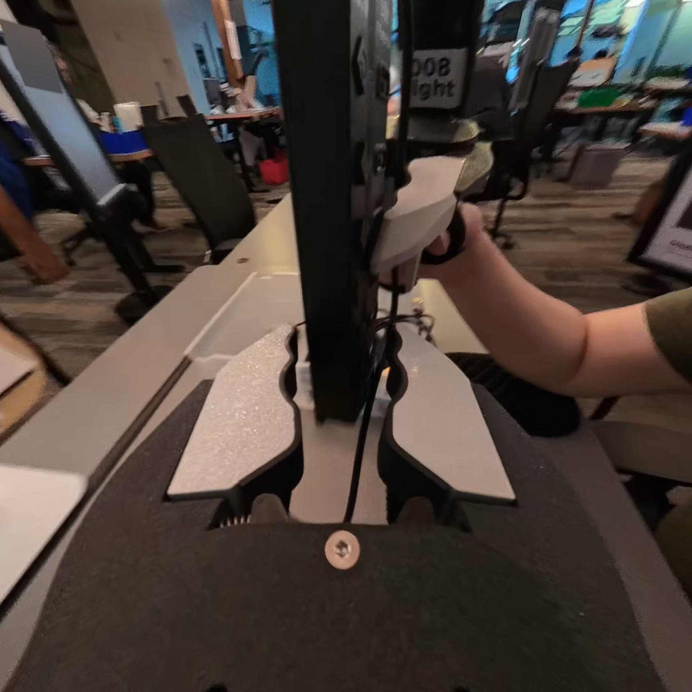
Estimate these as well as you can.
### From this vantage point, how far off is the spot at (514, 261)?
The camera is 2.145m from the spot at (514, 261).

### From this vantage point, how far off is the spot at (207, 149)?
The camera is 1.253m from the spot at (207, 149).

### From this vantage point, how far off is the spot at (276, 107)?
The camera is 3.919m from the spot at (276, 107).

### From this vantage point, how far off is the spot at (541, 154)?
The camera is 4.257m from the spot at (541, 154).

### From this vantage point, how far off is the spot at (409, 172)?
The camera is 0.146m from the spot at (409, 172).

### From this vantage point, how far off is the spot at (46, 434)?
The camera is 0.396m from the spot at (46, 434).

